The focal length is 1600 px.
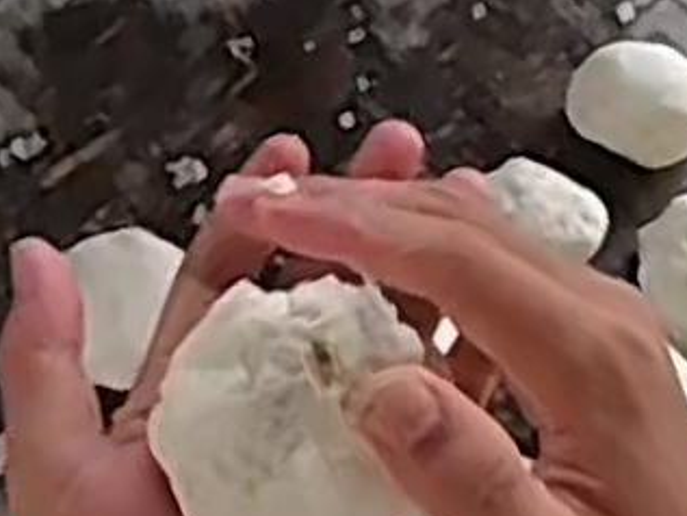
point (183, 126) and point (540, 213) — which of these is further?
point (183, 126)

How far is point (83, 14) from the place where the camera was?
96.4cm

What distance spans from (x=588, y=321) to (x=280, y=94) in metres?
0.59

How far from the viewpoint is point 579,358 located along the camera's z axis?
34.9 centimetres

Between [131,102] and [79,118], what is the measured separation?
1.21 inches

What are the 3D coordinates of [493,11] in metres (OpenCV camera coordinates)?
(0.088, -0.144, 0.936)

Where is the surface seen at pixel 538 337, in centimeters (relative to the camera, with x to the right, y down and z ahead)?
(4.3, 1.7, 35.0)

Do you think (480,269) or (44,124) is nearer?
(480,269)

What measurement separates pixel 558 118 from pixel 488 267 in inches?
21.99

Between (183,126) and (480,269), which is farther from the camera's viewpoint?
(183,126)

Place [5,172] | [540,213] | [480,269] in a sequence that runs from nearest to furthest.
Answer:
[480,269] → [540,213] → [5,172]

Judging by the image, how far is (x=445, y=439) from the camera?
32.4 cm

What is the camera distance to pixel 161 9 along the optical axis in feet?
3.16

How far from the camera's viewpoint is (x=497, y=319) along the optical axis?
35.0 cm

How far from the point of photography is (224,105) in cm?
92.5

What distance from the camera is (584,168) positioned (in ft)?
2.91

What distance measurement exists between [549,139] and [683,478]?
1.817 ft

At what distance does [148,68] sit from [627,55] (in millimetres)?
280

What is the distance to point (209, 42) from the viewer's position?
950mm

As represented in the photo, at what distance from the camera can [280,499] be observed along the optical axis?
0.37m

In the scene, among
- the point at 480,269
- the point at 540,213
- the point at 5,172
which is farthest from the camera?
the point at 5,172

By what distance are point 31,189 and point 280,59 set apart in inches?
6.30

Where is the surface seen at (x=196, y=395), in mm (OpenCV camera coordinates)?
(-34, 32, 368)
